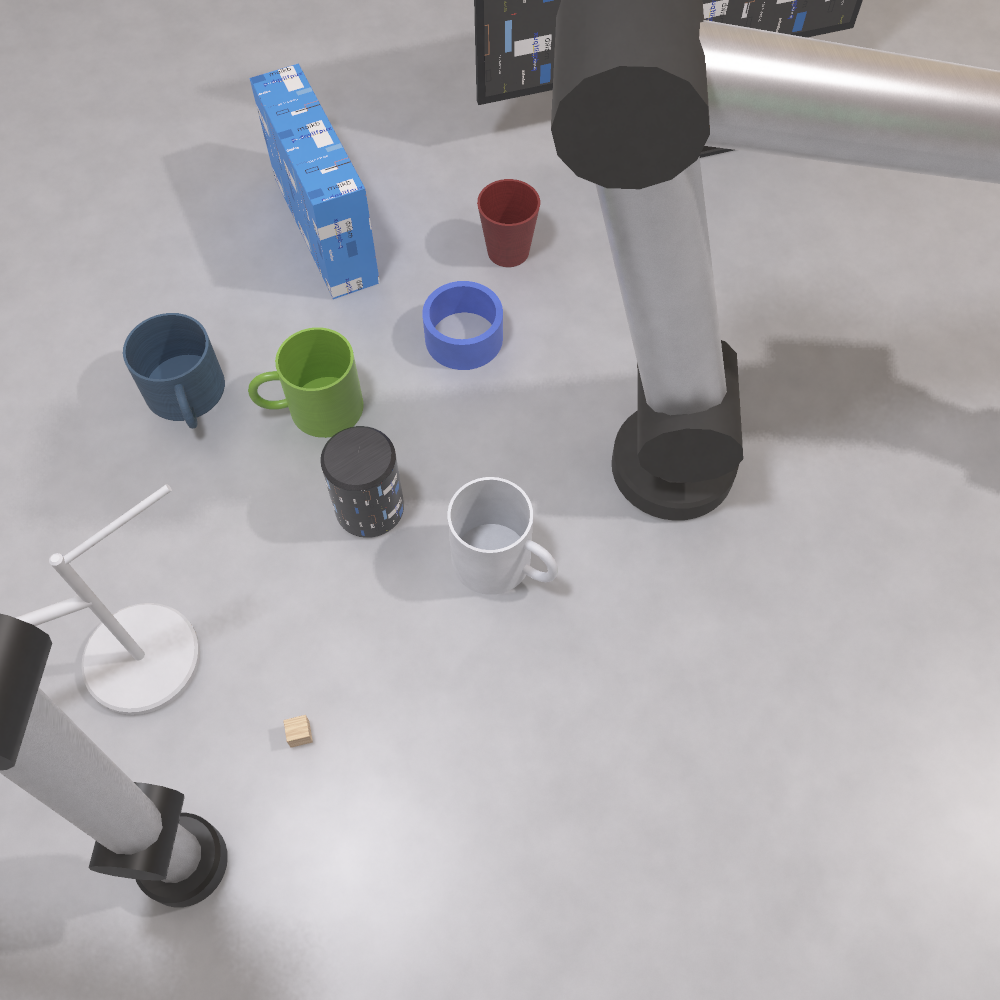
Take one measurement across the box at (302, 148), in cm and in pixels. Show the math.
Real size ~ 26.8 cm
Endpoints: (267, 73), (369, 286)
Apparent size = sqrt((369 - 267)**2 + (286 - 73)**2) = 236 px
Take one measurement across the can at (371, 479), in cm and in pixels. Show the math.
Real size ~ 6.9 cm
Endpoints: (328, 487), (398, 475)
Apparent size = sqrt((398 - 328)**2 + (487 - 475)**2) = 71 px
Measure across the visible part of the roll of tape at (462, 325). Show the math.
Real size ~ 10.4 cm
Endpoints: (462, 281), (462, 369)
Apparent size = 369 - 281 = 88 px
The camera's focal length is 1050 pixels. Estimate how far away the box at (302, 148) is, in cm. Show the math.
Distance from the camera = focal length * real size / apparent size = 1050 * 26.8 / 236 = 119.2 cm
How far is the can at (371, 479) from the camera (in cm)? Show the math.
Distance from the camera = focal length * real size / apparent size = 1050 * 6.9 / 71 = 102.0 cm
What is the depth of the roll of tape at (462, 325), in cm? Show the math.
Distance from the camera = focal length * real size / apparent size = 1050 * 10.4 / 88 = 124.1 cm
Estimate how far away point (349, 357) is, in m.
1.143
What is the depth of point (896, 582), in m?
1.087
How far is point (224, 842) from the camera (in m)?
0.956
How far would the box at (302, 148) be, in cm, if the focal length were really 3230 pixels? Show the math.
Distance from the camera = focal length * real size / apparent size = 3230 * 26.8 / 236 = 366.8 cm
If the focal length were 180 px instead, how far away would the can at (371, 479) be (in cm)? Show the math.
Distance from the camera = focal length * real size / apparent size = 180 * 6.9 / 71 = 17.5 cm
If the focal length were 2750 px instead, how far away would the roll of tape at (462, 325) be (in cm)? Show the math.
Distance from the camera = focal length * real size / apparent size = 2750 * 10.4 / 88 = 325.0 cm
